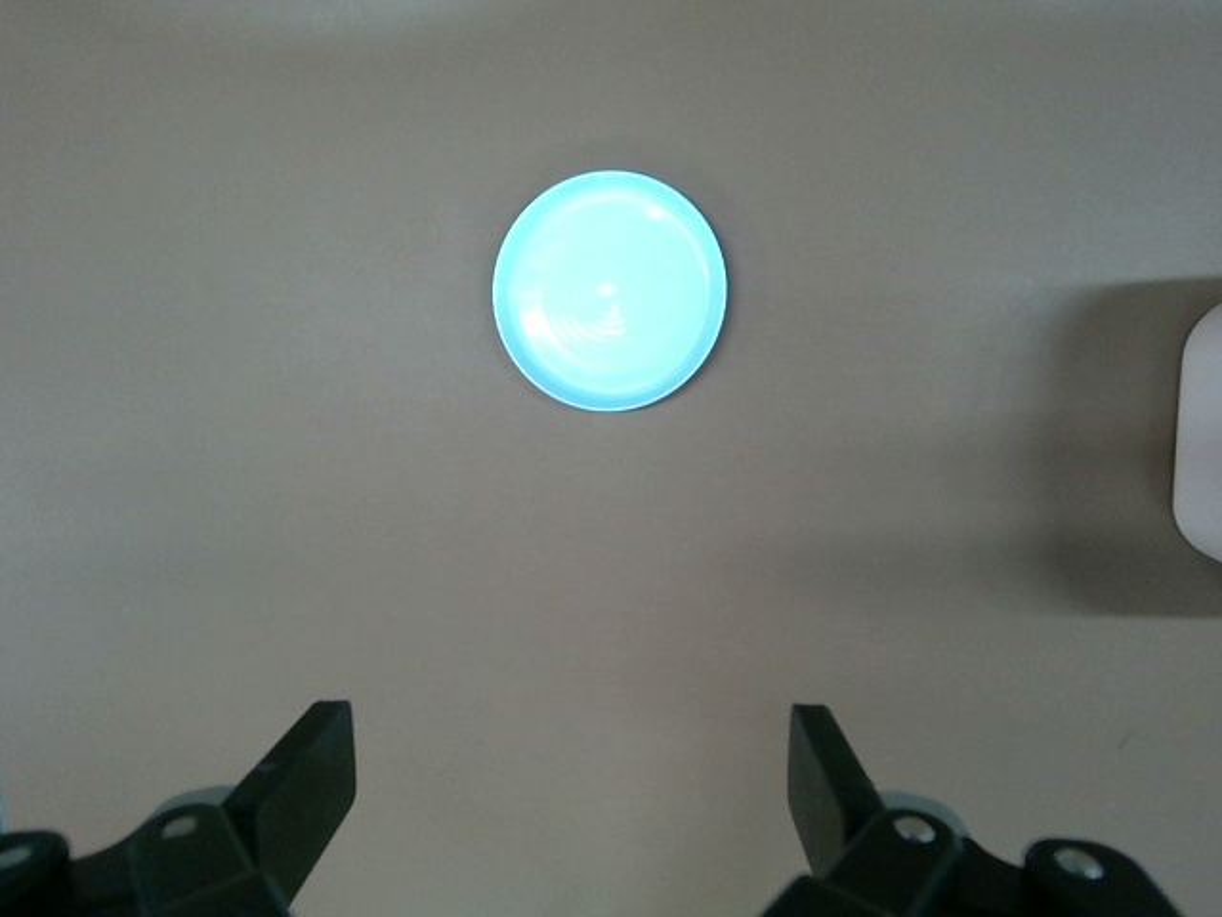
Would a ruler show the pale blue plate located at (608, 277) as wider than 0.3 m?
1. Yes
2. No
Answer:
2
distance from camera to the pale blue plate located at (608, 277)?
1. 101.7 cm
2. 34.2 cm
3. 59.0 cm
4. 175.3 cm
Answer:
3
